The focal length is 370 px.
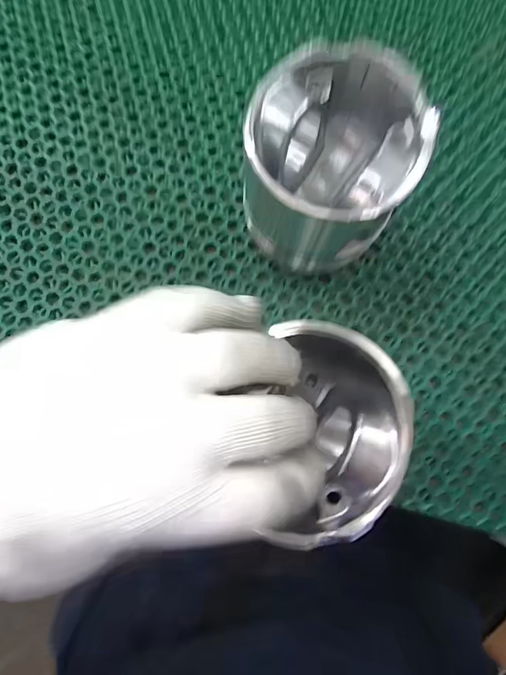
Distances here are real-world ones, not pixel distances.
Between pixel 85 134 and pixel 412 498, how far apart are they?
0.342 meters

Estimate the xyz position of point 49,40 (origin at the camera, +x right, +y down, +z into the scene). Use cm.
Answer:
(-15.6, -22.8, 28.3)

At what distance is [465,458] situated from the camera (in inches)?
9.53

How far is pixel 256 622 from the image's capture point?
288 millimetres

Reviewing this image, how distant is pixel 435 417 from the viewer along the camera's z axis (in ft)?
0.809

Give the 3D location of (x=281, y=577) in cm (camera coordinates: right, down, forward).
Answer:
(2.3, 19.6, 30.2)

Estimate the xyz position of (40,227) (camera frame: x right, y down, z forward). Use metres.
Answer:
(-0.150, -0.078, 0.262)

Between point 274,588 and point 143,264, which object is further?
point 274,588

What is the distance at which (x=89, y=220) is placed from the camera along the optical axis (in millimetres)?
264

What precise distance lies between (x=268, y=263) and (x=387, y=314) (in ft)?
0.296

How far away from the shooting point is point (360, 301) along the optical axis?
259mm

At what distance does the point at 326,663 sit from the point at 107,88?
1.494 ft

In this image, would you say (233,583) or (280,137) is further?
(233,583)

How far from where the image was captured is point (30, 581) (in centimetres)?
11.2

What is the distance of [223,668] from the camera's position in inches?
10.63

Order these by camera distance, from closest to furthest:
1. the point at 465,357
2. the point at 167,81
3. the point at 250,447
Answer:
the point at 250,447 → the point at 465,357 → the point at 167,81

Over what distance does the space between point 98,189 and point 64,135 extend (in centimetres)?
5.0

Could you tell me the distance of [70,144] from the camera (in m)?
0.271

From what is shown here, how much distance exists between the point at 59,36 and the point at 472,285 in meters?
0.361

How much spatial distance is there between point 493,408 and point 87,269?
0.294m

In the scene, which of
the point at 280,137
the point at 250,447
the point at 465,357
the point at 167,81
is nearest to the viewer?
the point at 250,447

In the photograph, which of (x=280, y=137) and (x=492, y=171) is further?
(x=492, y=171)

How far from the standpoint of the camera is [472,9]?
296mm
